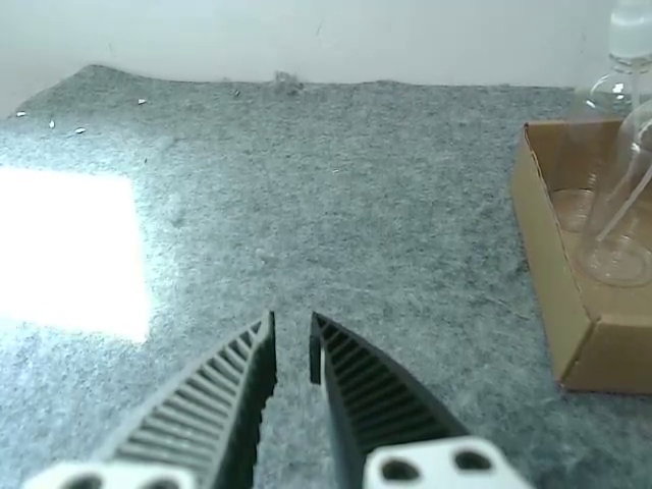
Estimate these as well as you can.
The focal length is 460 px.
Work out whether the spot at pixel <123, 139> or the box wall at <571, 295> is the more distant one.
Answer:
The spot at pixel <123, 139>
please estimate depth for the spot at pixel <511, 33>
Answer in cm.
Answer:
About 40.1 cm
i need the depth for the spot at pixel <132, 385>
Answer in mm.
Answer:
About 245 mm
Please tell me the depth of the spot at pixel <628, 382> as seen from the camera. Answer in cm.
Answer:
About 20.2 cm
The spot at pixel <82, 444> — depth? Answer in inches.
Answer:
About 8.9 in
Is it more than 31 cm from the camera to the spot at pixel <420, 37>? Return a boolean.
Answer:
True
